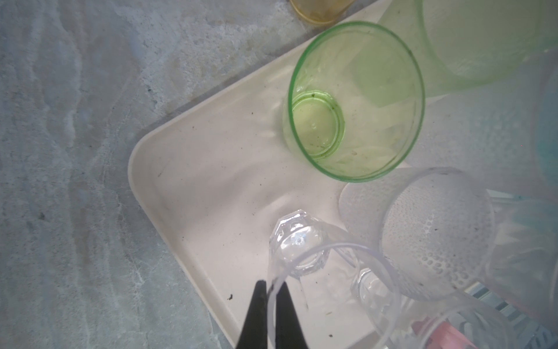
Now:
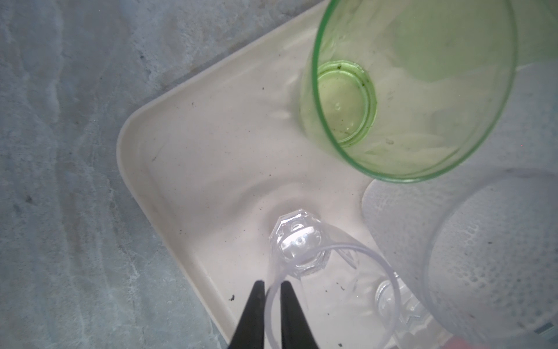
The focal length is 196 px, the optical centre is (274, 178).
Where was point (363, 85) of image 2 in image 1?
[332, 108]
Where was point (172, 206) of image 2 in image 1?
[175, 216]
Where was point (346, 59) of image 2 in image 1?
[318, 89]
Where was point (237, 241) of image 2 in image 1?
[234, 244]
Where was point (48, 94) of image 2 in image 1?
[66, 123]
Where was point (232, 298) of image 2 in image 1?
[230, 298]
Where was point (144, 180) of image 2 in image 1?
[151, 194]
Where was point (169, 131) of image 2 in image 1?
[173, 151]
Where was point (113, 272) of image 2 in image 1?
[119, 281]
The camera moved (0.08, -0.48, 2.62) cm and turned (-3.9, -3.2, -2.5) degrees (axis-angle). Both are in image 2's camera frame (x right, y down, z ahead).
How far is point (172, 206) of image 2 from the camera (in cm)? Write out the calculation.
Match in image 1: (175, 216)
Lens distortion: small
With the camera's turn undone = (175, 216) rotated by (3.9, 3.2, 2.5) degrees = (188, 198)
Parallax in x = 188 - 172 = 16 px
Pixels from centre = 188 - 274 = -86 px
Depth = (focal length * move right - pixels from centre * move ahead) / parallax = (196 * 0.08 - (-86) * 2.62) / 16 = (15.68 - (-225.32)) / 16 = 241 / 16 = 15.1 cm
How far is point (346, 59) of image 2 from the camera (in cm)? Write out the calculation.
Match in image 1: (318, 89)
Lens distortion: small, but non-square pixels can throw off triangulation
Depth ~ 13.8 cm
